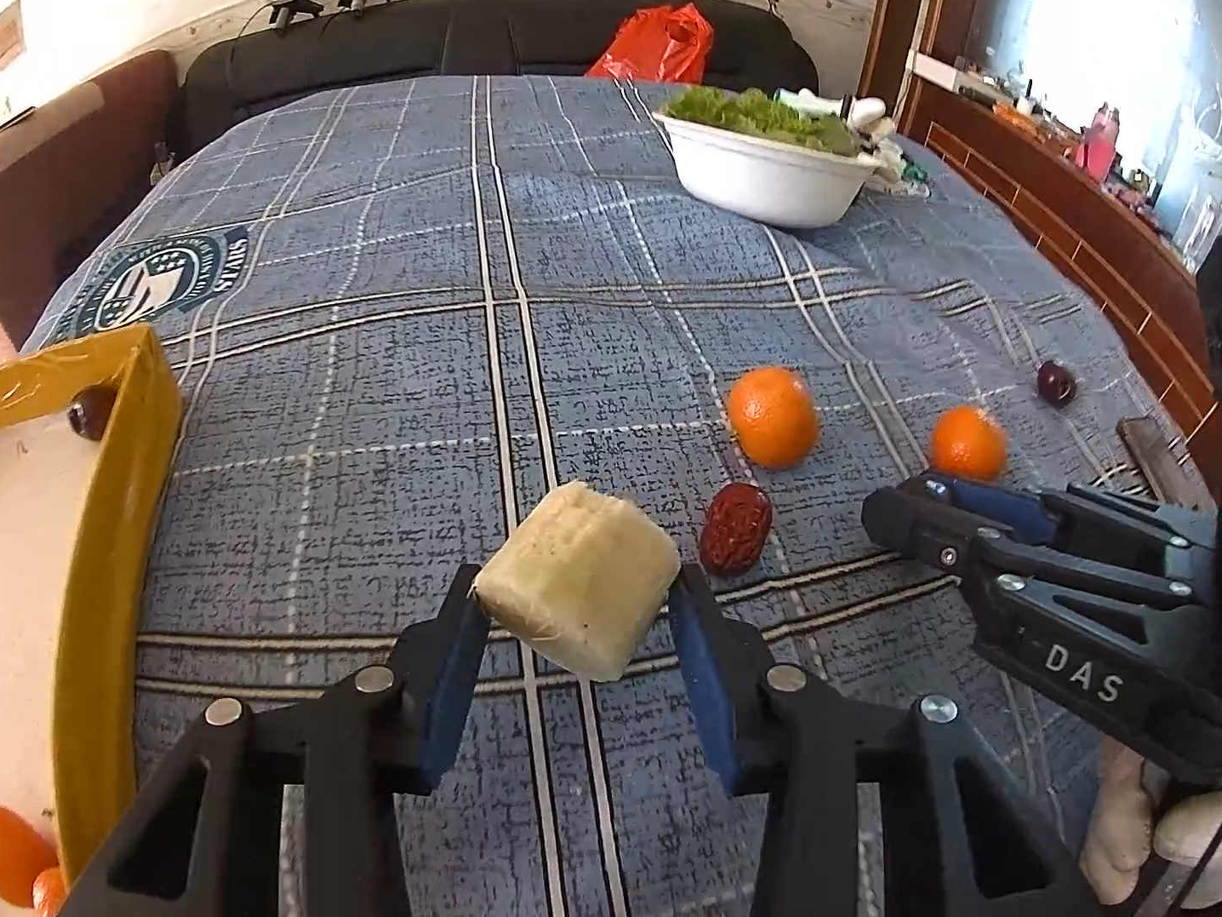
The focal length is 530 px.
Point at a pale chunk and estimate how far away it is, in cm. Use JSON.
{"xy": [580, 576], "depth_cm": 9.4}
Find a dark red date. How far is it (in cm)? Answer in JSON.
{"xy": [736, 527], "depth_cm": 14.9}
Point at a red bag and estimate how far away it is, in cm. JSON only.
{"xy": [660, 42], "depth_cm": 78.1}
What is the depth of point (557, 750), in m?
0.120
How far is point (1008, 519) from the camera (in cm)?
13.0
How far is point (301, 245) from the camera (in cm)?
26.4
